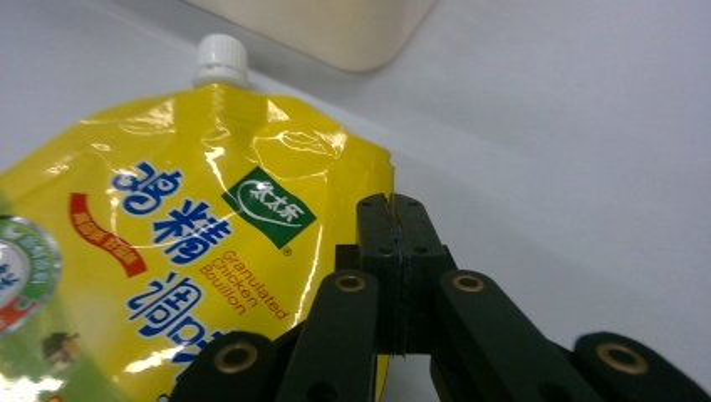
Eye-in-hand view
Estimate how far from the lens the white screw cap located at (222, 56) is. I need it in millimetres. 135 millimetres
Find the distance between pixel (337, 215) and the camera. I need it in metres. 0.114 metres
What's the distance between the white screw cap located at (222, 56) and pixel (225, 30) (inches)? 1.8 inches
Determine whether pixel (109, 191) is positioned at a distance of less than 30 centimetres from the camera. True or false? true
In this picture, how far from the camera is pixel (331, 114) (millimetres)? 151 millimetres
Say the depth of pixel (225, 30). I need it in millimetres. 171 millimetres
